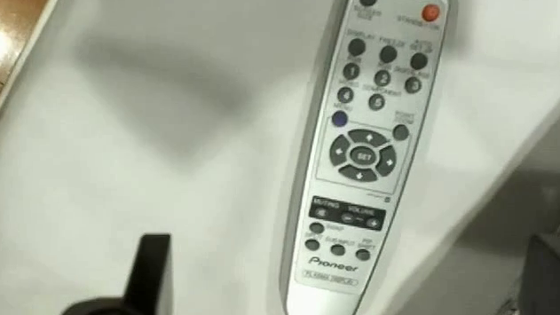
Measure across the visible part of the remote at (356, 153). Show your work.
Actual size ~ 5.1 cm
Edges: (305, 141), (409, 166)
Size in pixels = sqrt((409 - 305)**2 + (166 - 141)**2) = 107 px
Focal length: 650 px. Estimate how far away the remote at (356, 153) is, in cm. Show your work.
Distance from the camera = focal length * actual size / size in pixels = 650 * 5.1 / 107 = 31.0 cm
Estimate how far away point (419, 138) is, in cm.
30.2
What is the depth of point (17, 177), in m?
0.31
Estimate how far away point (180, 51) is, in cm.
29.4
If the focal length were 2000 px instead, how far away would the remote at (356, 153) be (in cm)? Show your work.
Distance from the camera = focal length * actual size / size in pixels = 2000 * 5.1 / 107 = 95.3 cm
